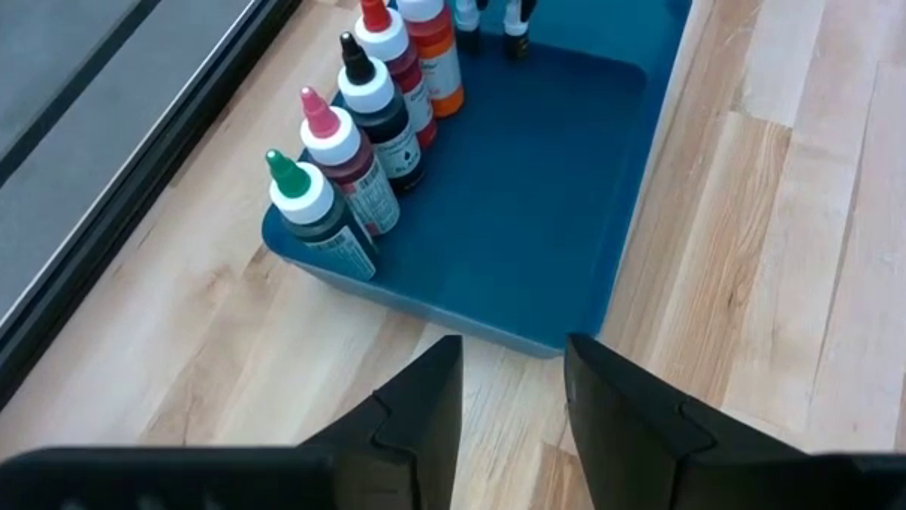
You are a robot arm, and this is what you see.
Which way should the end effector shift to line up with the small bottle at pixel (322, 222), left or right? left
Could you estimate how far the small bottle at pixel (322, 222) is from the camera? 239 mm
